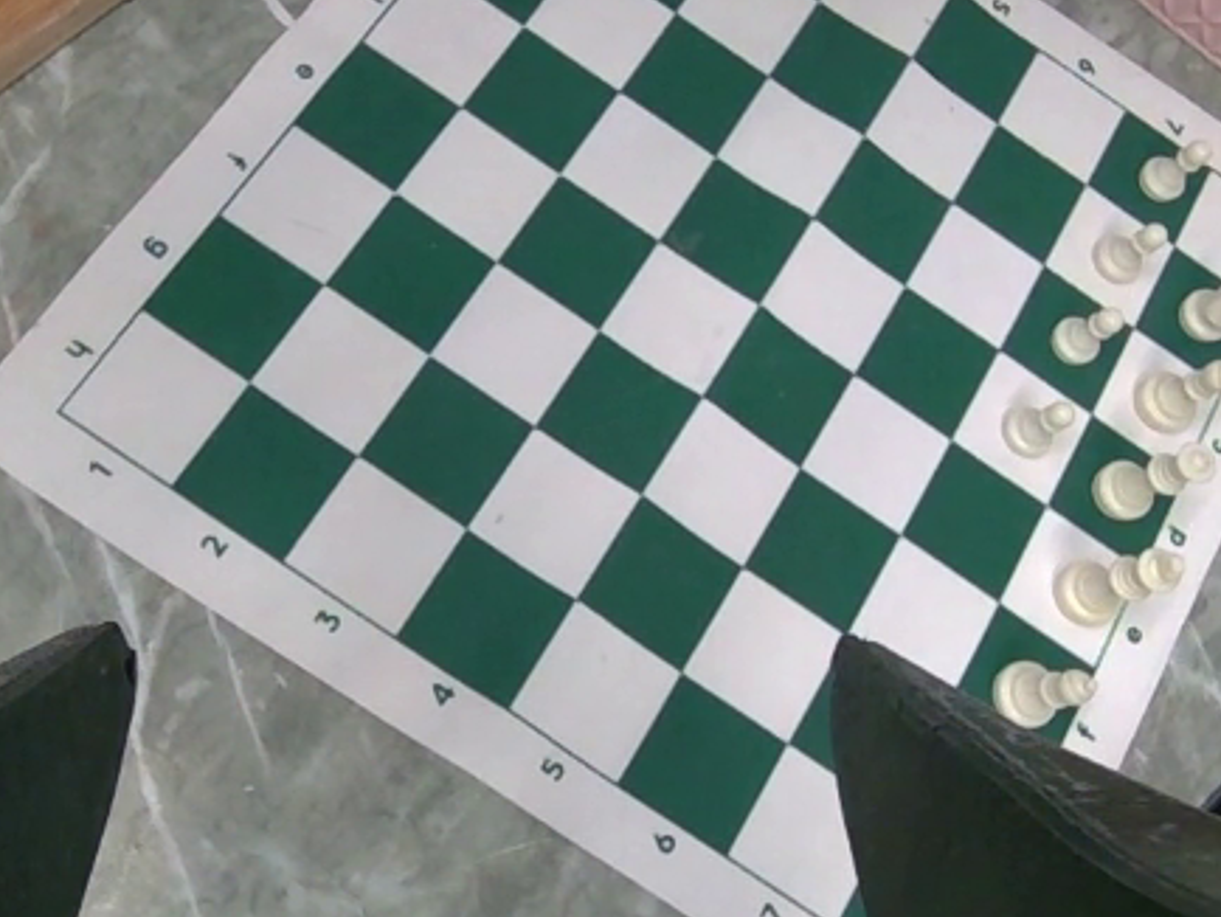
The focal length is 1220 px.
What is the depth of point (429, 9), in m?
0.382
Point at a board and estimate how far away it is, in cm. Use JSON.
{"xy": [533, 358], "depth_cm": 36.1}
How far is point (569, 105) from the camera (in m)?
0.383
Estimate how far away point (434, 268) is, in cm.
36.2
